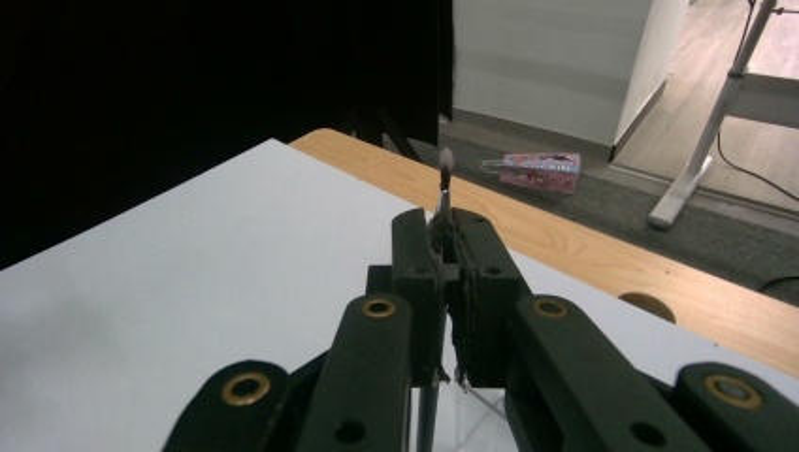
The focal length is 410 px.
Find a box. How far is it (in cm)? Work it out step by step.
Location: (541, 170)
Endpoints: (500, 173), (577, 173)
Size in pixels = 577 - 500 = 77 px
Physical size ~ 27.0 cm
Distance = focal length * physical size / size in pixels = 410 * 27.0 / 77 = 143.8 cm
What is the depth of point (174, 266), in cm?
43.2
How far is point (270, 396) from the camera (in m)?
0.055
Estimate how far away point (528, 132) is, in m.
1.739
